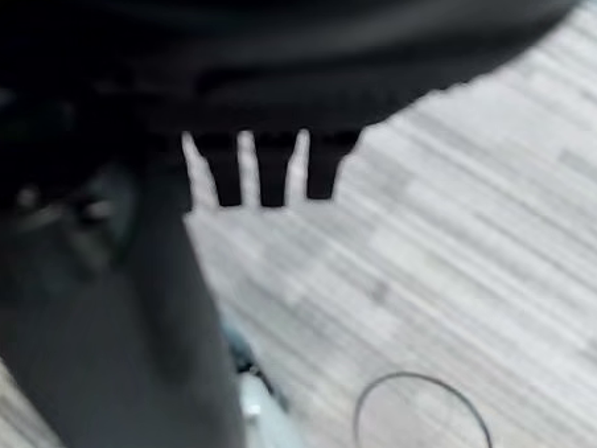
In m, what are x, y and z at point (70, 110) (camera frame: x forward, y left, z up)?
(0.062, 0.037, 0.019)

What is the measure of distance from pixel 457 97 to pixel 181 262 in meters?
0.68

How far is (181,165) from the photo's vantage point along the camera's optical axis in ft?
0.25

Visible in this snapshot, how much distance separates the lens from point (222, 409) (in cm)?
10.1

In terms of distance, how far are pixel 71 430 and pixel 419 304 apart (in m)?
0.55

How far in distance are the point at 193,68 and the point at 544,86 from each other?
0.77 m

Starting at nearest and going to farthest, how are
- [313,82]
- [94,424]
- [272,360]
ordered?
[313,82] < [94,424] < [272,360]

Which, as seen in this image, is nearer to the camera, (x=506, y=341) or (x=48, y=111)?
(x=48, y=111)

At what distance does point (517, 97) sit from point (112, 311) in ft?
2.42

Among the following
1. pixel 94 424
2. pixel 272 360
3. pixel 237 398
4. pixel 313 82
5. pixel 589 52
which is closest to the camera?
pixel 313 82

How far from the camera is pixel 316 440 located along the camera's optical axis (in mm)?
541

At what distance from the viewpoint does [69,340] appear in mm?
69

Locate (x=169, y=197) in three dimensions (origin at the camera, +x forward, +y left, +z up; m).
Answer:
(0.075, 0.025, 0.005)

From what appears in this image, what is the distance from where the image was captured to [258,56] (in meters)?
0.05

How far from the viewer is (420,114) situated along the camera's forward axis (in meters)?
0.65

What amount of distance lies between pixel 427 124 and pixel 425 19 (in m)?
0.64

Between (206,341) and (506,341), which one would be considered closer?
(206,341)

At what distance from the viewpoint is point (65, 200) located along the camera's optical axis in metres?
0.06

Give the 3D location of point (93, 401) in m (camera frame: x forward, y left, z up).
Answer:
(0.078, 0.041, -0.035)

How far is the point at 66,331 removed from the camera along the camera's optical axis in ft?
0.22

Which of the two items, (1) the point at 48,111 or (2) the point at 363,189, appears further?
(2) the point at 363,189

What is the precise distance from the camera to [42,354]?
0.07m
